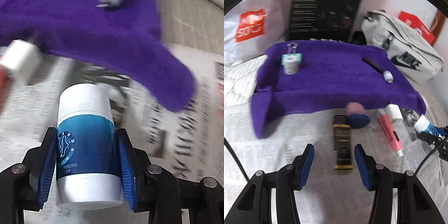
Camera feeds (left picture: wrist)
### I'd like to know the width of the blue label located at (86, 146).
0.030m

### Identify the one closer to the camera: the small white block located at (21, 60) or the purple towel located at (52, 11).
The small white block

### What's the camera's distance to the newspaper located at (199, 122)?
0.132m

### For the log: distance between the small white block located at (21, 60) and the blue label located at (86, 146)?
0.094m

